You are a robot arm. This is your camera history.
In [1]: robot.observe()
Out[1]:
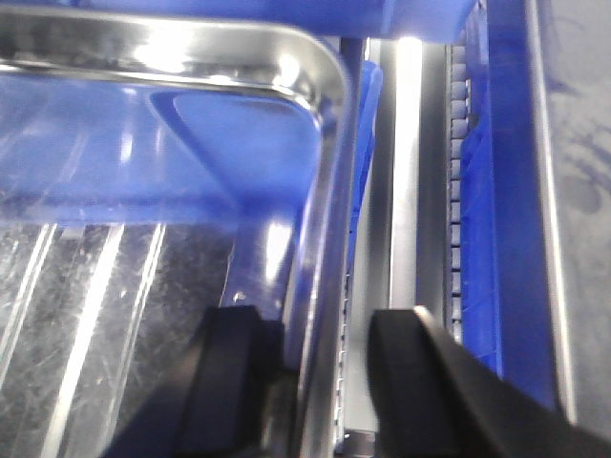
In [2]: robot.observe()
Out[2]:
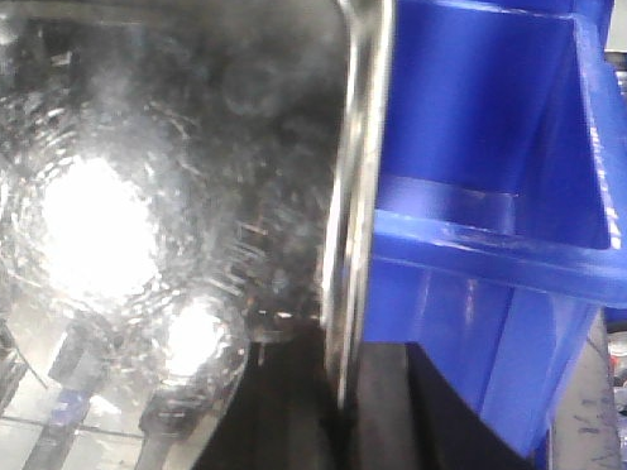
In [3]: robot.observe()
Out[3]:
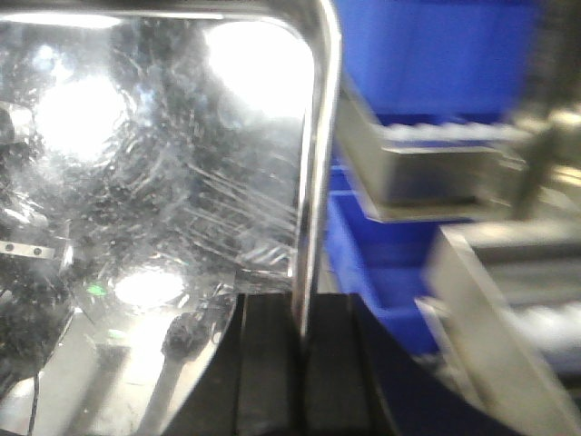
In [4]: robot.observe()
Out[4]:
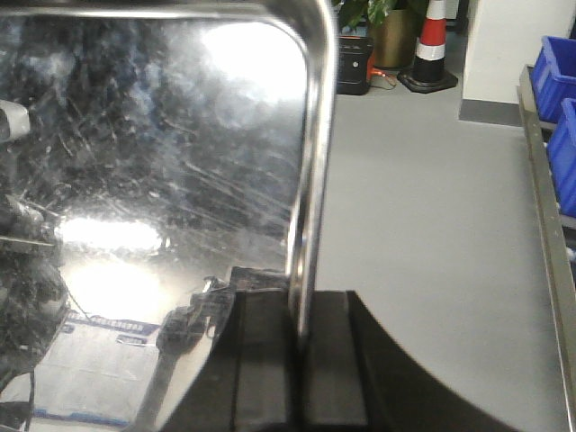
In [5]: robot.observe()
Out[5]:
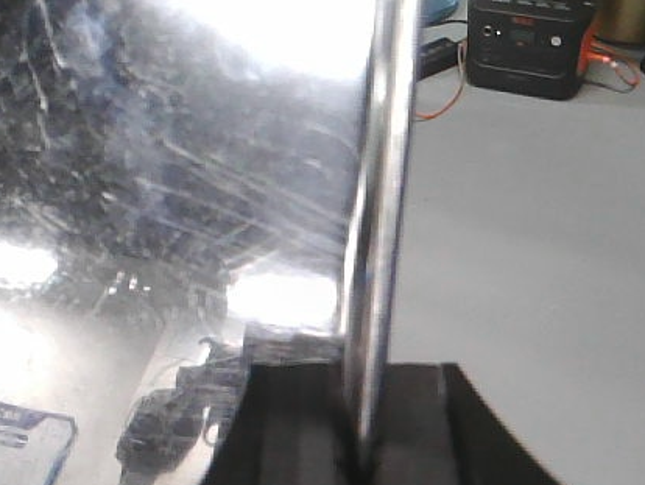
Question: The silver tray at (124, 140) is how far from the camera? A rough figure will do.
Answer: The silver tray at (124, 140) sits 19 cm from the camera.

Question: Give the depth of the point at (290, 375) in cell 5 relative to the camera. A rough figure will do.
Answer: The distance from the camera to the point at (290, 375) in cell 5 is 12 cm.

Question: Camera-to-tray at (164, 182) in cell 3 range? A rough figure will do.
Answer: The tray at (164, 182) in cell 3 has a depth from the camera of 18 cm.

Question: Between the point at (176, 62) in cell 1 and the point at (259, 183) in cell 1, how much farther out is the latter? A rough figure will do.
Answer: Compared with the point at (176, 62) in cell 1, the point at (259, 183) in cell 1 is farther from the lens by 5 cm.

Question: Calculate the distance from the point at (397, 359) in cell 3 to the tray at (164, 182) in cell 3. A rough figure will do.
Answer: Taking depth into account, the point at (397, 359) in cell 3 and the tray at (164, 182) in cell 3 are 13 cm apart.

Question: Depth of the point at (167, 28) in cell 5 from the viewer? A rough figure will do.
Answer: The range from the camera to the point at (167, 28) in cell 5 is 18 cm.

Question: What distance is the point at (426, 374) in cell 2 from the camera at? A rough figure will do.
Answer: The point at (426, 374) in cell 2 lies at roughly 11 cm from the camera.

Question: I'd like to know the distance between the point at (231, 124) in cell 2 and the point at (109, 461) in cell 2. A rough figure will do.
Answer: A straight line from the point at (231, 124) in cell 2 to the point at (109, 461) in cell 2 would be 10 cm long.

